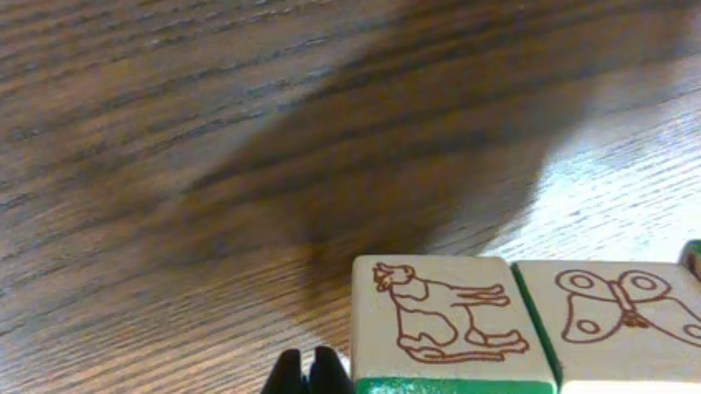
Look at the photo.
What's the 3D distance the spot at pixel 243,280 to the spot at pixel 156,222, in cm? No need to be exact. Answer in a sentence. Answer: The real-world distance between the spot at pixel 243,280 and the spot at pixel 156,222 is approximately 2 cm.
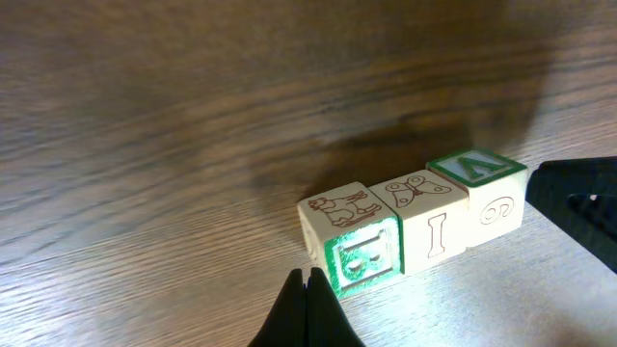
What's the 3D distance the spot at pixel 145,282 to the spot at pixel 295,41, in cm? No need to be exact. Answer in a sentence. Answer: The real-world distance between the spot at pixel 145,282 and the spot at pixel 295,41 is approximately 11 cm.
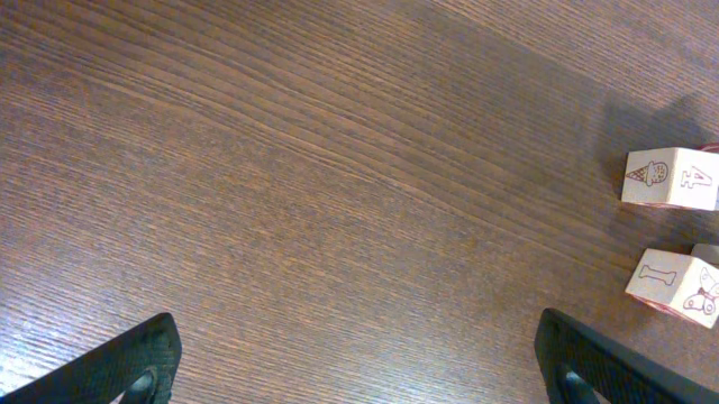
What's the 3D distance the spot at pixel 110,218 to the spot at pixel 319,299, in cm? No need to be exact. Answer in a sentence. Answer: The real-world distance between the spot at pixel 110,218 and the spot at pixel 319,299 is approximately 11 cm.
